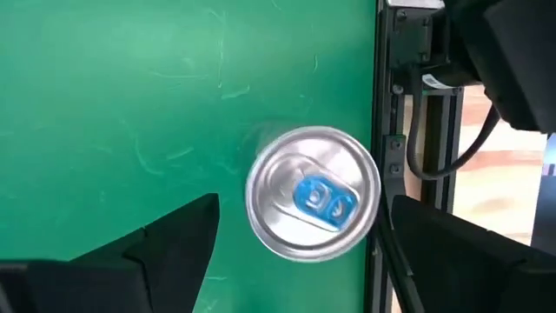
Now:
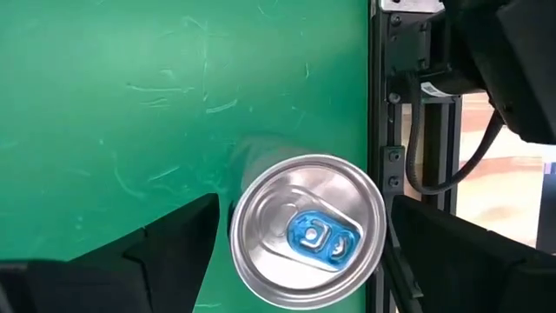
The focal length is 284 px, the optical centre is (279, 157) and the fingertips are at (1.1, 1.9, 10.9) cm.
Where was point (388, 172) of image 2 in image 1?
[389, 160]
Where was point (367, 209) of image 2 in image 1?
[363, 178]
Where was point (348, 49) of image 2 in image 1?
[355, 42]
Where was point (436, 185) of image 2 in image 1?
[435, 171]
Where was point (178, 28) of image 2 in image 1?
[198, 19]
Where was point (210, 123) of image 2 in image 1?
[224, 108]
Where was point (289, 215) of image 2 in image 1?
[296, 180]
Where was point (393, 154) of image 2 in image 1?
[394, 142]
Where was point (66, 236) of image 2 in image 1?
[90, 209]
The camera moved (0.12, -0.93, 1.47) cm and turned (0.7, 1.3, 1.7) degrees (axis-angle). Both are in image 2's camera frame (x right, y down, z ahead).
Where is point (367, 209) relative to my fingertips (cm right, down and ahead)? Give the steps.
Same point in image 1: (363, 178)
Lens distortion: small
Without the rotation = (363, 178) rotated by (-0.7, -1.3, -1.7) degrees = (357, 179)
Shift in y = 179 - 209 = -30 px
Pixels from centre = 179 - 157 = 22 px
Depth = (focal length * move down - pixels from centre * move ahead) / shift = (284 * (-0.93) - 22 * 1.47) / (-30) = (-264.12 - 32.34) / (-30) = -296.46 / (-30) = 9.9 cm
Right of the camera = (x - centre x) * depth / focal length = (367 - 279) * 9.9 / 284 = 3.1 cm
Down from the camera = (y - centre y) * depth / focal length = (209 - 157) * 9.9 / 284 = 1.8 cm
Offset = (right, down, depth) - fingertips = (3.1, 1.8, 9.9) - (1.1, 1.9, 10.9) = (2.0, -0.1, -1.0) cm
Would closing now pinch that exact spot? yes
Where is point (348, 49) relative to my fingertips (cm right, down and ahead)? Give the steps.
Same point in image 1: (355, 42)
Lens distortion: small
Without the rotation = (355, 42) rotated by (-0.7, -1.3, -1.7) degrees = (344, 45)
Shift in x = 344 - 348 = -4 px, too small to triangulate
Depth by eye ≈ 21.6 cm
Right of the camera = (x - centre x) * depth / focal length = (348 - 279) * 21.6 / 284 = 5.2 cm
Down from the camera = (y - centre y) * depth / focal length = (49 - 157) * 21.6 / 284 = -8.2 cm
Offset = (right, down, depth) - fingertips = (5.2, -8.2, 21.6) - (1.1, 1.9, 10.9) = (4.1, -10.1, 10.7) cm
Would closing now pinch that exact spot? no
